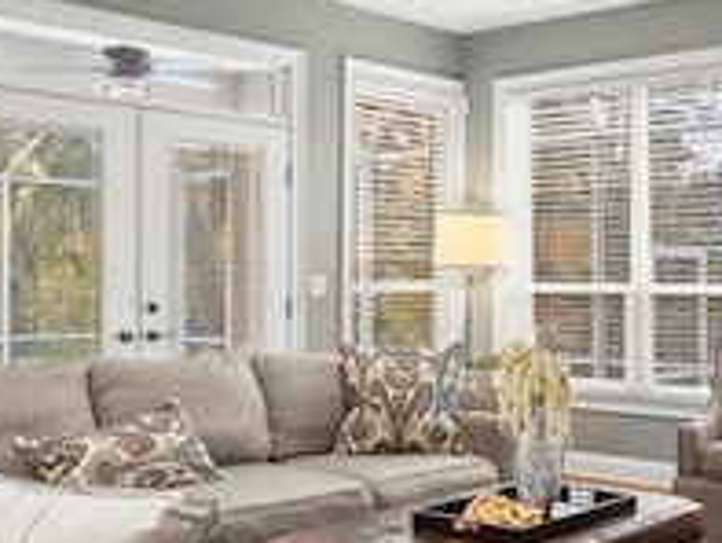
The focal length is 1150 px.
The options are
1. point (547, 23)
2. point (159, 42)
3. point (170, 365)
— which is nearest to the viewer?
point (170, 365)

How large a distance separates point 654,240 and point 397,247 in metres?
1.50

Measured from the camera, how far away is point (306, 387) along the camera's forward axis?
4.58 metres

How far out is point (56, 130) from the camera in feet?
17.5

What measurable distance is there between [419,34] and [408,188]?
35.9 inches

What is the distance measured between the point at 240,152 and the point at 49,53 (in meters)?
1.05

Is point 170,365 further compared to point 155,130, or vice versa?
point 155,130

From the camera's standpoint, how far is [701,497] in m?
4.60

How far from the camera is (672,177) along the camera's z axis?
617 cm

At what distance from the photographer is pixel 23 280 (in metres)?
5.25

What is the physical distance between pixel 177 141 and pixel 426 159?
1.73 metres

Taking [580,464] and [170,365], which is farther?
[580,464]

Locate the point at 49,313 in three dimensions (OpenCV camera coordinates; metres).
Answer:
(-1.34, 0.19, 5.33)

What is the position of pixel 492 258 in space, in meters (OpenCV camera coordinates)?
(0.74, -0.07, 6.30)

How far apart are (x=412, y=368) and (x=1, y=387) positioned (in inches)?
59.6

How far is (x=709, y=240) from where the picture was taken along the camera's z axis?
599 cm

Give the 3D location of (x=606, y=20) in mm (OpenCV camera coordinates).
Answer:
(1398, -1420, 6360)

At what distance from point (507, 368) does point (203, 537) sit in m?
1.79

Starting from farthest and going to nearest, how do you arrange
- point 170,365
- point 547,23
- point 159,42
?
point 547,23, point 159,42, point 170,365

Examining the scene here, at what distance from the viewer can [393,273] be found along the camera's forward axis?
22.1 ft

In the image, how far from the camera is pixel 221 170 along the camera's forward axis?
595 cm

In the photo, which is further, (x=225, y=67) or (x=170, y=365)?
(x=225, y=67)

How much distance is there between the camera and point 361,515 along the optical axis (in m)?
3.89
